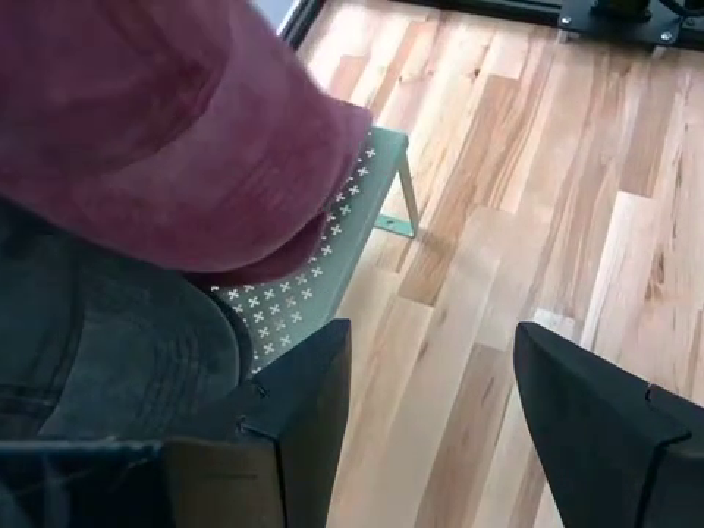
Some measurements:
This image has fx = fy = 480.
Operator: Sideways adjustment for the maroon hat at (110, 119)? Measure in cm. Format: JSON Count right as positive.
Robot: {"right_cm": -11.8}
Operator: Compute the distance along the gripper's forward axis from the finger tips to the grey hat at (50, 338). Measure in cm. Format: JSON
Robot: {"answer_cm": 8.8}
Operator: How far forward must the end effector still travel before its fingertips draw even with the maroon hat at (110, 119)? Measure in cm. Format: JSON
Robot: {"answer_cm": 9.3}
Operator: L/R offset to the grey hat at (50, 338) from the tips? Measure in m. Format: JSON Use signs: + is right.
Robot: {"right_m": -0.161}
